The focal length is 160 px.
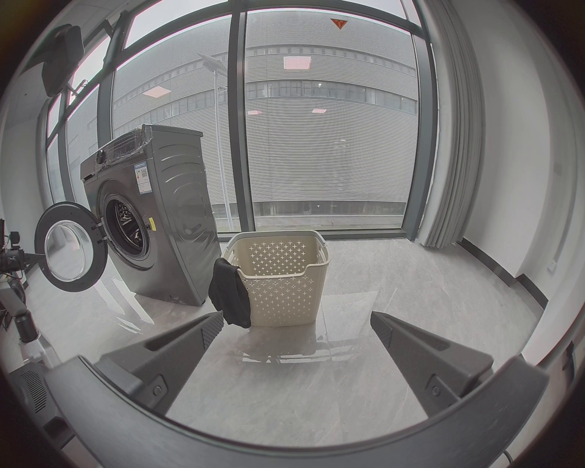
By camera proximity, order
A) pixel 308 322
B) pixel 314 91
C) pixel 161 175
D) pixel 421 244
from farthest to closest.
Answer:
pixel 421 244, pixel 314 91, pixel 308 322, pixel 161 175

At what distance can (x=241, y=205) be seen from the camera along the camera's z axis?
111.2 cm

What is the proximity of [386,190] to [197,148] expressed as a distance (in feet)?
4.67

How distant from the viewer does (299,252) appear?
2.420 feet

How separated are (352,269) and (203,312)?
35.69 inches

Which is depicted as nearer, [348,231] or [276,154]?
[276,154]

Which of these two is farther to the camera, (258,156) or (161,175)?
(258,156)

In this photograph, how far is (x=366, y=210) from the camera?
1323 millimetres

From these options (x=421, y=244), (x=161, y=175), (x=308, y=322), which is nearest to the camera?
(x=161, y=175)

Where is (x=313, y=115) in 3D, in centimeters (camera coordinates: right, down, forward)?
(14.2, -84.2, 96.2)

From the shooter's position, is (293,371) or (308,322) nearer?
(293,371)

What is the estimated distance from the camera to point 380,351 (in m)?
0.50

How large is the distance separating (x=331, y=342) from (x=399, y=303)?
43.3 cm

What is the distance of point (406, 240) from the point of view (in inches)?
51.29

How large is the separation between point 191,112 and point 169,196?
910 millimetres

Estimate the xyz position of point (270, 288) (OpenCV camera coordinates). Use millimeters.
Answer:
(-77, 188, 516)

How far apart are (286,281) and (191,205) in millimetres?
561

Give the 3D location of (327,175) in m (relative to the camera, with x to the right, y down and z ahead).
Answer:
(0.265, -0.450, 1.180)

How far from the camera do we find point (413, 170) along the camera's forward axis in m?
1.14

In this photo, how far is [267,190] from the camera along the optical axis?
1.23 meters

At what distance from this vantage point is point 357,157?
1.11 m

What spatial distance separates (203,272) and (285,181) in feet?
2.83

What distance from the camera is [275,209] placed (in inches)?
51.36
